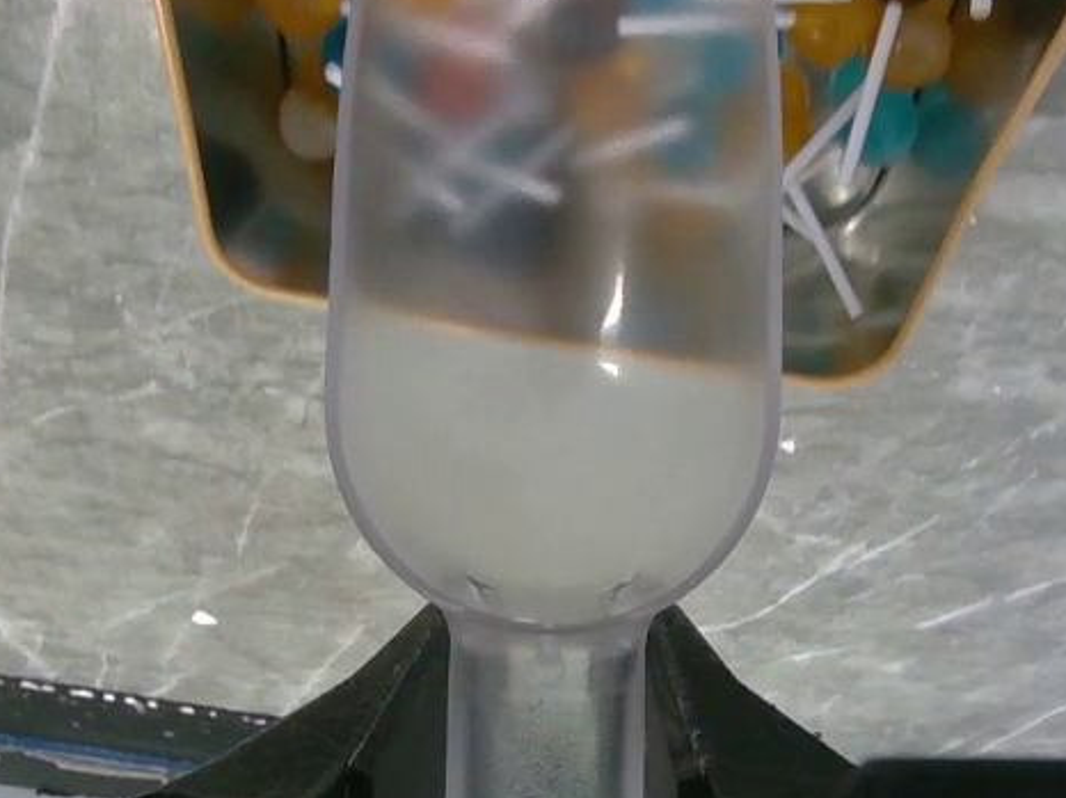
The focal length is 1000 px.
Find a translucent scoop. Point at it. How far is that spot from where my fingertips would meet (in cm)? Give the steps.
Where the fingertips would meet: pixel (555, 617), depth: about 14.9 cm
Translucent scoop: pixel (552, 334), depth: about 12.5 cm
Forward = object depth - fingertip depth = 12.5 - 14.9 = -2.4 cm
Right of the fingertips: about 0.0 cm
Down from the fingertips: about -3.8 cm
Straight-line distance = sqrt(forward^2 + right^2 + down^2) = sqrt((-2.4)^2 + 0.0^2 + (-3.8)^2) = 4.5 cm
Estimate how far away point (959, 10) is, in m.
0.155
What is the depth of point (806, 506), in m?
0.275
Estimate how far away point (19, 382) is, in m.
0.261
